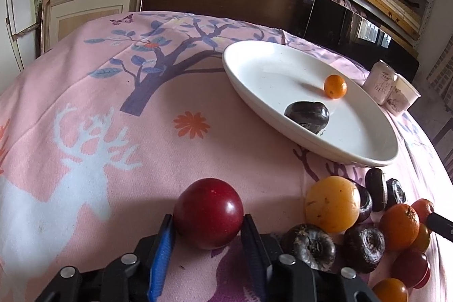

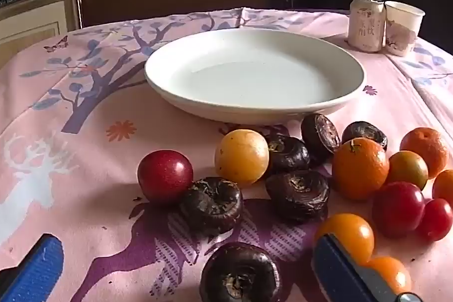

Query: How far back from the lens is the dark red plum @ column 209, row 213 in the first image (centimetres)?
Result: 10.0
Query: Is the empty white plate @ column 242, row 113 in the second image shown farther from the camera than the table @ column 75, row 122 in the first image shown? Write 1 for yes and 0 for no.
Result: 1
